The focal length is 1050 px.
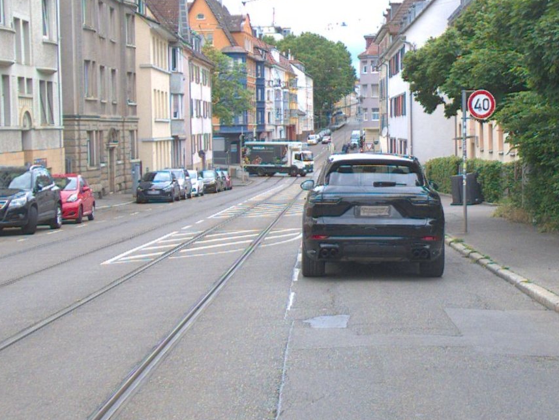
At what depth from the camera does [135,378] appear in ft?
26.1

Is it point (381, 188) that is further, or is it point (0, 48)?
point (0, 48)

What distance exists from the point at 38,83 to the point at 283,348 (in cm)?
3501

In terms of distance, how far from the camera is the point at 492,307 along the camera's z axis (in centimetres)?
1146

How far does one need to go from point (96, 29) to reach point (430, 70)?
3105 cm

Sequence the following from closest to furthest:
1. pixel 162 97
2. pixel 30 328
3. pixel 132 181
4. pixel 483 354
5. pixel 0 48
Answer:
pixel 483 354 < pixel 30 328 < pixel 0 48 < pixel 132 181 < pixel 162 97

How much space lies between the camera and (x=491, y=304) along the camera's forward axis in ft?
39.3

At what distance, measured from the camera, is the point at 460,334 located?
9635mm

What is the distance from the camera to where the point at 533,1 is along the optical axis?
1675 centimetres

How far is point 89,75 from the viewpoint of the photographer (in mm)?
52165

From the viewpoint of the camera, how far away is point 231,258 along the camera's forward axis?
18012 mm

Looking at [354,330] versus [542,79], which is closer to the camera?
[354,330]

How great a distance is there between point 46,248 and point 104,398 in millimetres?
14604

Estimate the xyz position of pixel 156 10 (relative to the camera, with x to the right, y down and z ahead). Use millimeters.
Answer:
(-9009, -14049, 78653)

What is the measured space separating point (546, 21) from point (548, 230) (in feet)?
23.5

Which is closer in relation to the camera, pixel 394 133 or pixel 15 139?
pixel 15 139

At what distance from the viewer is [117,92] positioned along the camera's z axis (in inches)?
2380

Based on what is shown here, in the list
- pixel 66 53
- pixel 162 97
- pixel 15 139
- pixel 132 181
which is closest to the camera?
pixel 15 139

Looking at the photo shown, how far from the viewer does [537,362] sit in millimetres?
8253

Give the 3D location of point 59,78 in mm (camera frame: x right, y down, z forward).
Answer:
(-9189, -5297, 45387)

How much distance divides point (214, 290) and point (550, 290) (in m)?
4.20

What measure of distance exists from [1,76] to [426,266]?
87.4 ft

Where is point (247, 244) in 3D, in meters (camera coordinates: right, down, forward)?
(-0.61, 0.65, 20.99)
